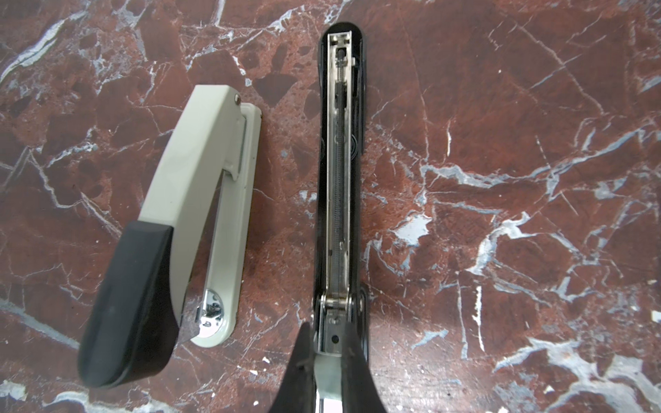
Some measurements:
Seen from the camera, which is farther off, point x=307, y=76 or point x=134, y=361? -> Of point x=307, y=76 and point x=134, y=361, the more remote from the camera is point x=307, y=76.
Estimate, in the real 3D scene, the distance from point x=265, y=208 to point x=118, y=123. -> Measured point to point, point x=265, y=208 and point x=118, y=123 are 14.9 cm apart.
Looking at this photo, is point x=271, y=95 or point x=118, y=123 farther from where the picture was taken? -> Between point x=118, y=123 and point x=271, y=95, the one that lies farther from the camera is point x=118, y=123.
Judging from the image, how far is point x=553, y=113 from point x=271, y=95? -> Point x=553, y=113 and point x=271, y=95 sit about 17.2 cm from each other.
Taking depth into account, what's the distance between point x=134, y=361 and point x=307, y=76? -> From point x=134, y=361 to point x=307, y=76 it is 17.0 cm.
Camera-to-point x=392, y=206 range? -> Point x=392, y=206 sits 14.1 cm from the camera.
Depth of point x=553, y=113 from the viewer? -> In this image, the depth of point x=553, y=113 is roughly 12.9 cm.
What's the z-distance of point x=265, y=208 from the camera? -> The image puts point x=265, y=208 at a depth of 15.8 cm.
